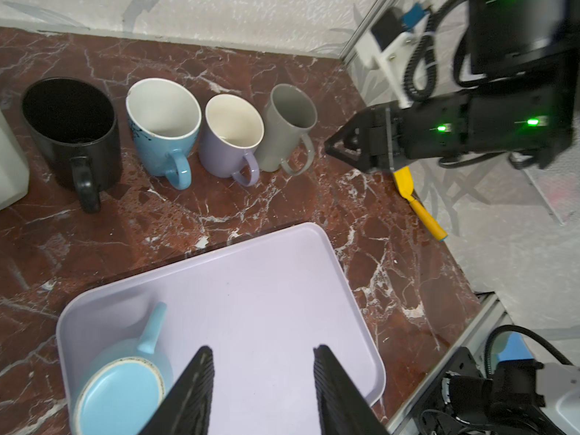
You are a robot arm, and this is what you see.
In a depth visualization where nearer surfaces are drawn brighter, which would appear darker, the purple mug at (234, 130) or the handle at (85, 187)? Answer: The purple mug
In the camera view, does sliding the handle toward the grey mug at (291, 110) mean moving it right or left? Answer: Right
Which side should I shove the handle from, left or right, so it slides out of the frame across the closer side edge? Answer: Right
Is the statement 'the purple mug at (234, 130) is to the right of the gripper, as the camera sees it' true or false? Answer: False
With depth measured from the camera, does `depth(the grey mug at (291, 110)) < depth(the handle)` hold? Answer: No
